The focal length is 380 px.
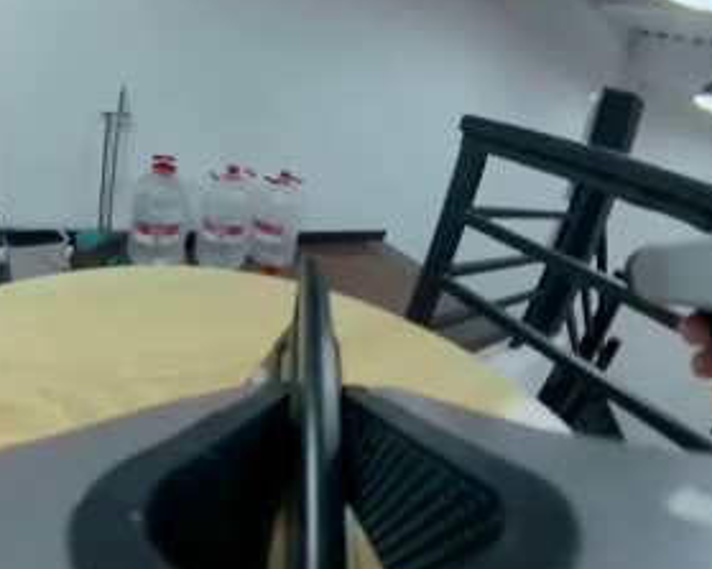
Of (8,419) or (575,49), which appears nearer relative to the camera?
(8,419)

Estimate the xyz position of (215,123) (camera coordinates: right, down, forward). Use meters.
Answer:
(-0.656, -0.748, 1.613)

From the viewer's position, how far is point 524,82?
2878 mm

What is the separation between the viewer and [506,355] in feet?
5.30

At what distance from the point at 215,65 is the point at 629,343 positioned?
5.20 metres

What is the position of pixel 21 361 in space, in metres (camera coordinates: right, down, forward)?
(-0.242, 0.068, 0.226)

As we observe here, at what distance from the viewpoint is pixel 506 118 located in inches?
116.13

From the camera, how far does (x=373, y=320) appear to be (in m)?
0.44

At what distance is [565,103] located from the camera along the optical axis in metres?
3.47

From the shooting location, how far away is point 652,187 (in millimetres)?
592

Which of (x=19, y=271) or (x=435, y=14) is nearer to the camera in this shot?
(x=19, y=271)

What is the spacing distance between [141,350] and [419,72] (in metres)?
2.40

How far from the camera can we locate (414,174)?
2.60 metres

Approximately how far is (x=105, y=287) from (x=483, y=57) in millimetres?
2909

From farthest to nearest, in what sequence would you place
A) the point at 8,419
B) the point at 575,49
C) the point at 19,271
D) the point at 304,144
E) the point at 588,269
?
the point at 575,49
the point at 304,144
the point at 19,271
the point at 588,269
the point at 8,419

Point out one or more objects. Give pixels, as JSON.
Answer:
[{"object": "calculator", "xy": [315, 442]}]

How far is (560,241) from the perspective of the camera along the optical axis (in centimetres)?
152.8

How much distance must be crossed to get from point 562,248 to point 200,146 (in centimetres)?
167.8
